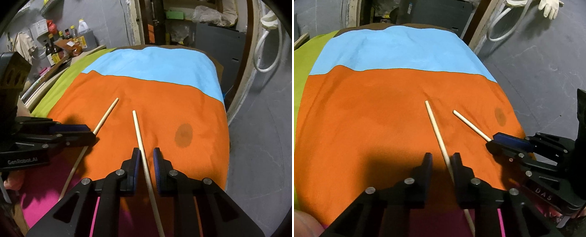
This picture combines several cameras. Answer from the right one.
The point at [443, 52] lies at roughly 22.9 cm from the camera.
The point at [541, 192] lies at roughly 7.1 cm from the camera.
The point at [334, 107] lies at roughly 11.0 cm from the camera.
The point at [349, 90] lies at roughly 12.8 cm from the camera.
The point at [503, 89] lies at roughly 72.9 cm from the camera.
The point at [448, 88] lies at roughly 18.3 cm from the camera.
